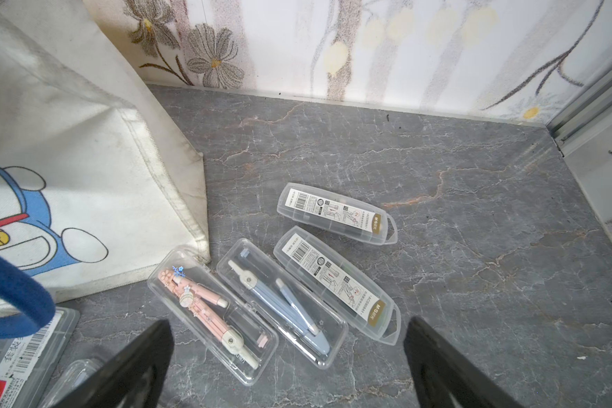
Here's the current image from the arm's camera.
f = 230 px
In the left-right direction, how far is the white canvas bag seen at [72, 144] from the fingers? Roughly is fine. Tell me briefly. 5 inches to the left, more or less.
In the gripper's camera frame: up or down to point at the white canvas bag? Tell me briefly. The gripper should go up.
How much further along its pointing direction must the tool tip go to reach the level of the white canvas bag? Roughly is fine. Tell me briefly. Around 3 inches forward.
